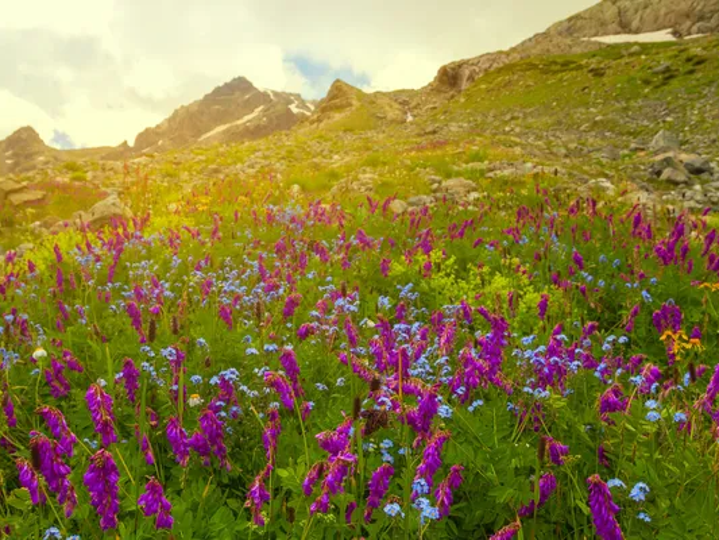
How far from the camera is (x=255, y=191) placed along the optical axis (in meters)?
12.7

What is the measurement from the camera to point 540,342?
152 inches

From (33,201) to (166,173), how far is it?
18.7 feet

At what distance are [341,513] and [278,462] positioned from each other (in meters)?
0.76

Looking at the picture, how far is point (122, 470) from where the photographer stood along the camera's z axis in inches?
101

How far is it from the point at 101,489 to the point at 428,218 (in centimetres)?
731

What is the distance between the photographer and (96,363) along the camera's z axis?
12.2 feet

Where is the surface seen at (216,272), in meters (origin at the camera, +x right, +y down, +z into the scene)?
(-1.84, 0.03, 6.18)

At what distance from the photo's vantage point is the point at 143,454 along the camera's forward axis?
8.96 feet

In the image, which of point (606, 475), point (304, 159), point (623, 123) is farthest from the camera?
point (623, 123)

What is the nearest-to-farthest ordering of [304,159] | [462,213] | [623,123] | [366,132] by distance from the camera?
[462,213] < [304,159] < [623,123] < [366,132]

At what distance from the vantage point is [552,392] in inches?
109

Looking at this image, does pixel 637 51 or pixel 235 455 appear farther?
pixel 637 51

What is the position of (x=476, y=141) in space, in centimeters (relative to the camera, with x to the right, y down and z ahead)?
(551, -606, 2263)

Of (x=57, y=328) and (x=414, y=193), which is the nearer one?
(x=57, y=328)

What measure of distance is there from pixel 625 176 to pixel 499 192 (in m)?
6.37

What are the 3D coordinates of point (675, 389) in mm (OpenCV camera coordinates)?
(1982, 750, 3034)

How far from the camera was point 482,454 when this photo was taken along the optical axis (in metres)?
2.42

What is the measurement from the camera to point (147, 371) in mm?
3312

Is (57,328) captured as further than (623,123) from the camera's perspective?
No

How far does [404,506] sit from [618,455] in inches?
49.1

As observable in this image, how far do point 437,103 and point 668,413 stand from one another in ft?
242

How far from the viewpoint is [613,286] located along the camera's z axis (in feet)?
16.8
